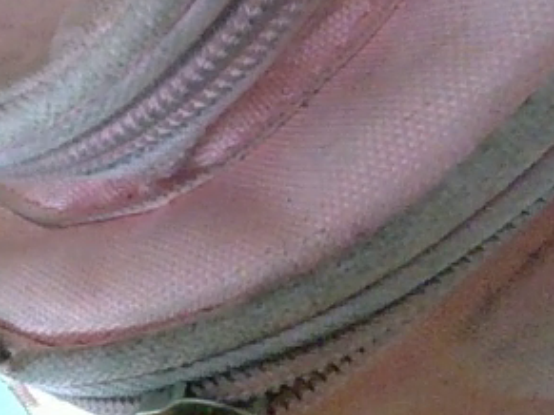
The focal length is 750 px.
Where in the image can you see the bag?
[341, 176]

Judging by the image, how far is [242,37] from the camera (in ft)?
0.293

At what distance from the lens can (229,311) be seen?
88 millimetres

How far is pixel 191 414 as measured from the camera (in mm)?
89

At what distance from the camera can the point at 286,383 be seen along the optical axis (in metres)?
0.091

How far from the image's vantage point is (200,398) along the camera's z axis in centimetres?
8.9

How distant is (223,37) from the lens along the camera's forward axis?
89 millimetres

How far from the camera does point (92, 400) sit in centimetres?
9.5
